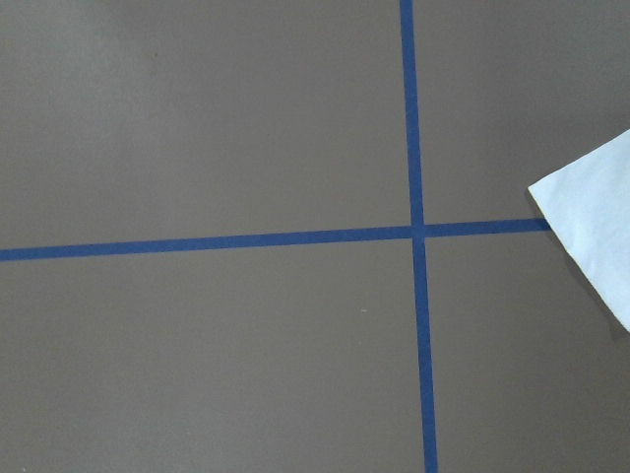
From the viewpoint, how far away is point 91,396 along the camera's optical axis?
0.383 m

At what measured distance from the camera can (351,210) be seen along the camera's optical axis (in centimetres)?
36.4

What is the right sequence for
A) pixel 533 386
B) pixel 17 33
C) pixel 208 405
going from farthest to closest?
1. pixel 17 33
2. pixel 208 405
3. pixel 533 386

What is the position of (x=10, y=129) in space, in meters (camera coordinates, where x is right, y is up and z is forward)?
(-0.265, 0.095, 0.396)

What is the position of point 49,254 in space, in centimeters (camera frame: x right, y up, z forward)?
(-22.6, -1.3, 39.0)

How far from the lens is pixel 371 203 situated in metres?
0.363

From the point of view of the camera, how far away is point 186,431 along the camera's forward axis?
1.227 ft

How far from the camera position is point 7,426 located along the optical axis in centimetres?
39.0

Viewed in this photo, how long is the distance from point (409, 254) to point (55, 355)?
1.010 feet

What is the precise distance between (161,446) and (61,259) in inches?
7.00

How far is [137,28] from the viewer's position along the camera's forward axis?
38.6cm

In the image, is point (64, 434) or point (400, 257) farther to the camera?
point (64, 434)

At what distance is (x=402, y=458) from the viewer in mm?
356

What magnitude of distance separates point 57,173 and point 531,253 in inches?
15.47

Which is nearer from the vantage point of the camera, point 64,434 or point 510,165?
point 510,165

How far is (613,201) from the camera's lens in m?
0.344

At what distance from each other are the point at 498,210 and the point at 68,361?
0.373 metres

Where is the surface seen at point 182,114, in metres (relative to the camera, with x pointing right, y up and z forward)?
(-0.110, 0.103, 0.381)

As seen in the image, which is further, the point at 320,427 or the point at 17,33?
the point at 17,33

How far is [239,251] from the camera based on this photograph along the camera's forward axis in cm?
37.3

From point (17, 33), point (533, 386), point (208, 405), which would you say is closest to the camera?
point (533, 386)

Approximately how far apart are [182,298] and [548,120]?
0.321 meters

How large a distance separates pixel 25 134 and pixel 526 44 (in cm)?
42.1
